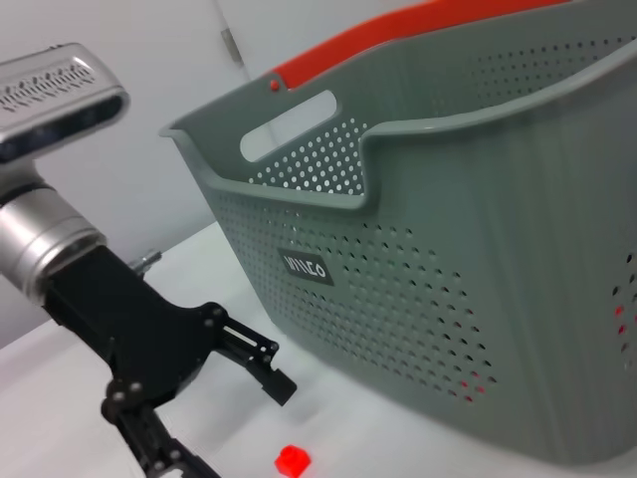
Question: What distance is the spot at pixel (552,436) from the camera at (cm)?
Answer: 28.9cm

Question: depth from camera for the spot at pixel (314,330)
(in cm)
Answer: 42.8cm

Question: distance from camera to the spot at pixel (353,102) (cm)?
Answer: 56.4cm

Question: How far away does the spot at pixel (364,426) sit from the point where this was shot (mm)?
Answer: 387mm

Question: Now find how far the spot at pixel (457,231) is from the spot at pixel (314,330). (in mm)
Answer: 201mm

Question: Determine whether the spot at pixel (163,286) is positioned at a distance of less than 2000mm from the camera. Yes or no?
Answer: yes

